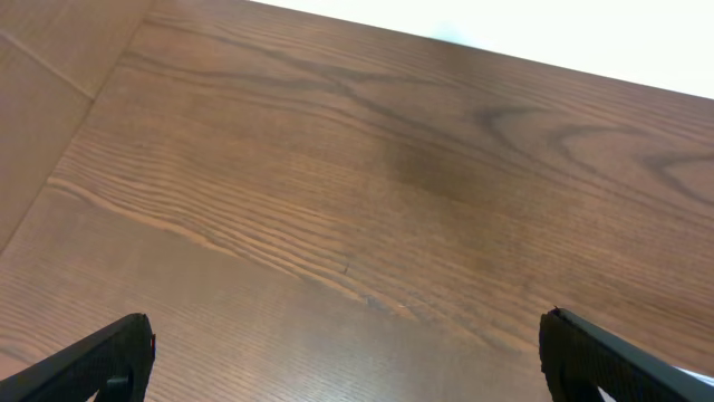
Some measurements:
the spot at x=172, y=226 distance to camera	45 centimeters
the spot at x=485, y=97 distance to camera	46 centimeters
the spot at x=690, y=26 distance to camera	35 centimeters
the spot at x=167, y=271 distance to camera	43 centimeters
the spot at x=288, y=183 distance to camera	45 centimeters
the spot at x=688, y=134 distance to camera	42 centimeters
